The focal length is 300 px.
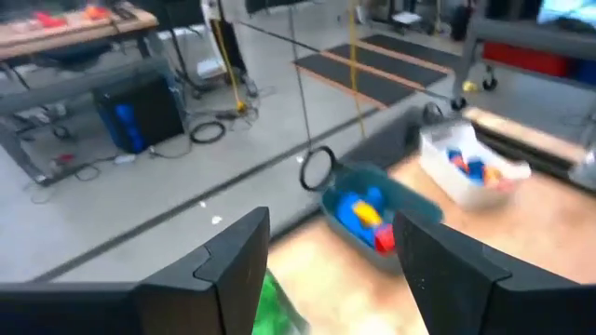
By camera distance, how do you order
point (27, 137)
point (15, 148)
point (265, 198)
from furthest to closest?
1. point (27, 137)
2. point (15, 148)
3. point (265, 198)

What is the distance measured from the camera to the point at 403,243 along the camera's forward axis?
9.3cm

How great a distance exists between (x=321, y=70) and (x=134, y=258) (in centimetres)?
210.6

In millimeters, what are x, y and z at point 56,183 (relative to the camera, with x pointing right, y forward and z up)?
(-1847, 2255, -104)

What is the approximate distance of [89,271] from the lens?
1.65 m

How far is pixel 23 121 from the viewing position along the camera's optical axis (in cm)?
268.2

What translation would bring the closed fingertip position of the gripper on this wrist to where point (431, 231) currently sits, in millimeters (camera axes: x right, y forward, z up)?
(26, -28, 2)

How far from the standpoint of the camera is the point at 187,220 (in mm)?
1841

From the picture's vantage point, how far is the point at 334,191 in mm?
627

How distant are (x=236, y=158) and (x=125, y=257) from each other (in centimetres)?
93.1

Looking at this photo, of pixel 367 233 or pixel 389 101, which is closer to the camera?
pixel 367 233

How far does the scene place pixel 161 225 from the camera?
6.008ft

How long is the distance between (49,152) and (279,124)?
2.01 m

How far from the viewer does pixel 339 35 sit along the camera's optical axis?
3.32 metres

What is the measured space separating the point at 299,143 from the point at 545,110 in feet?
5.42

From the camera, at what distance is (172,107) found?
2.36 m

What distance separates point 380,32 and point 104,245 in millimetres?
3267

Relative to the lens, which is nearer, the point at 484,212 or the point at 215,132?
the point at 484,212

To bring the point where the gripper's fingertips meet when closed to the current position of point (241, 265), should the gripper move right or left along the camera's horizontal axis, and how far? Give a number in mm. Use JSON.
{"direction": "left", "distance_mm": 24}

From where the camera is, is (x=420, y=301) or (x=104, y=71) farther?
(x=104, y=71)

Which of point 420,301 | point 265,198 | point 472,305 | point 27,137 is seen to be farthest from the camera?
point 27,137

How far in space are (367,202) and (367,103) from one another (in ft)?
6.03

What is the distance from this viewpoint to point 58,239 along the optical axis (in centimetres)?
184.4

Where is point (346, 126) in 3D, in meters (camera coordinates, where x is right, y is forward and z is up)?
(0.333, 2.169, 0.316)

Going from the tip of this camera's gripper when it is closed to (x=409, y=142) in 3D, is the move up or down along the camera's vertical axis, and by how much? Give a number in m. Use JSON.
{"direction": "up", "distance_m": 0.088}

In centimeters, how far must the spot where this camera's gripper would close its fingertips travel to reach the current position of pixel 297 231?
51.0

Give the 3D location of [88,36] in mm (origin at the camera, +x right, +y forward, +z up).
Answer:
(-1226, 1720, 770)
